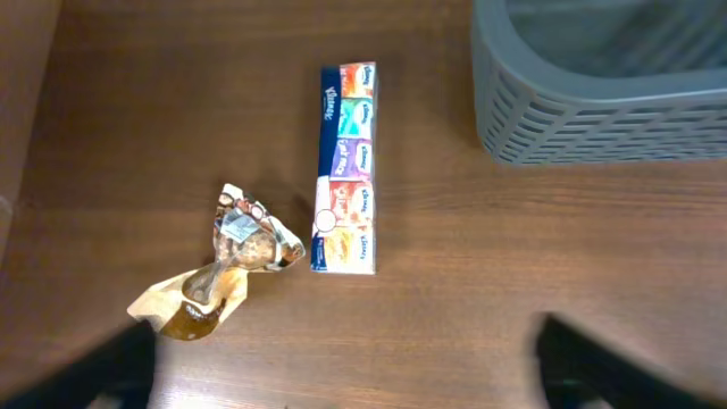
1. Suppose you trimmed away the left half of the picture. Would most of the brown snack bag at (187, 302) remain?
no
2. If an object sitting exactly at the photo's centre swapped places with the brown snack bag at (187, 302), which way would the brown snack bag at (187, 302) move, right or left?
right
